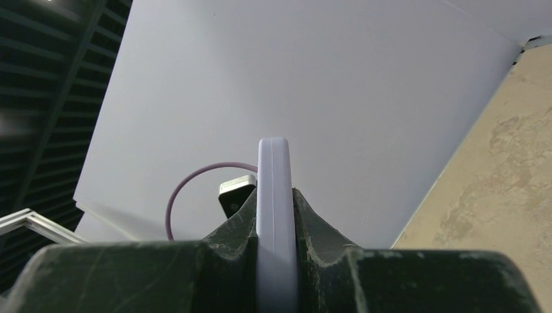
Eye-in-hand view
What's the camera depth reading for the spot at (x=92, y=98)?
A) 2.5 m B) 4.0 m C) 1.0 m D) 1.6 m

A

What's the camera depth reading for the spot at (x=86, y=141)?
A) 2.7 m B) 0.6 m C) 1.3 m

A

What's the camera depth reading for the spot at (x=42, y=213)?
A) 2.6 m B) 4.6 m

A

What's the camera depth reading for the spot at (x=73, y=87)?
A) 4.5 m B) 2.3 m

B

What's the camera depth reading for the spot at (x=29, y=137)?
A) 4.0 m B) 2.2 m C) 7.2 m

B

What's the camera depth reading for the spot at (x=19, y=164)?
A) 2.2 m B) 4.8 m C) 1.0 m

A

